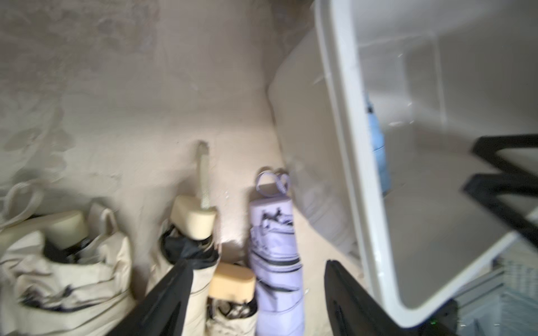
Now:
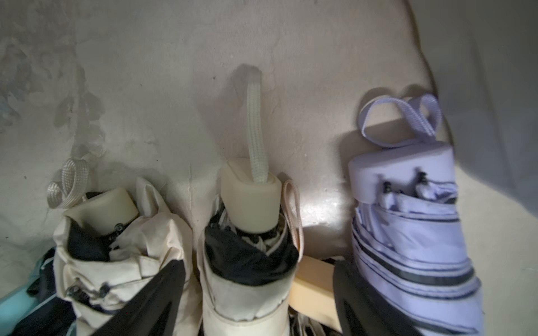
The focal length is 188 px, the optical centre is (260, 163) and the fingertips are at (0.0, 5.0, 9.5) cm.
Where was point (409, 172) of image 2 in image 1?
[275, 209]
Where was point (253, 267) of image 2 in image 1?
[196, 257]
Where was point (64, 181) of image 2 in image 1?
[7, 202]
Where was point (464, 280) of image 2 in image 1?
[295, 263]
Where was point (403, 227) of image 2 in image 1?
[270, 236]
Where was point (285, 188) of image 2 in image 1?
[215, 216]
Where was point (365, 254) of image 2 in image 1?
[254, 255]
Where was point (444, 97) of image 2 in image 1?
[290, 176]
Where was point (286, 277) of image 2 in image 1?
[213, 265]
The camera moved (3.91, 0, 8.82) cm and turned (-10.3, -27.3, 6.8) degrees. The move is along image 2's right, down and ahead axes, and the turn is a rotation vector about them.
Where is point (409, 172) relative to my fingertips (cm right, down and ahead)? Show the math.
Same point in image 1: (275, 209)
Lens distortion: small
With the camera's turn undone = (275, 209) rotated by (10.3, 27.3, -6.8) degrees = (379, 170)
Disparity in x = 379 - 409 = -30 px
Pixels from centre = 379 - 260 = 119 px
Depth = (focal length × move right - pixels from centre × move ahead) / disparity = (188 × 3.91 - 119 × 8.82) / (-30) = (735.08 - 1049.58) / (-30) = -314.5 / (-30) = 10.5 cm
Right of the camera = (x - centre x) × depth / focal length = (409 - 260) × 10.5 / 188 = 8.3 cm
Down from the camera = (y - centre y) × depth / focal length = (172 - 163) × 10.5 / 188 = 0.5 cm
Offset = (right, down, depth) - fingertips = (8.3, 0.5, 10.5) - (0.0, 5.0, 9.5) = (8.3, -4.5, 1.0) cm
Between the fingers? no
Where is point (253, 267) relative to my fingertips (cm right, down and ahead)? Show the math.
Same point in image 1: (196, 257)
Lens distortion: small
With the camera's turn undone = (196, 257) rotated by (10.3, 27.3, -6.8) degrees = (298, 216)
Disparity in y = 216 - 267 = -51 px
Pixels from centre = 216 - 163 = 53 px
Depth = (focal length × move down - pixels from centre × move ahead) / disparity = (188 × 0 - 53 × 8.82) / (-51) = (0 - 467.46) / (-51) = -467.46 / (-51) = 9.2 cm
Right of the camera ≈ -0.4 cm
Down from the camera ≈ 4.8 cm
Offset = (right, down, depth) - fingertips = (-0.4, 4.8, 9.2) - (0.0, 5.0, 9.5) = (-0.4, -0.2, -0.3) cm
Between the fingers? yes
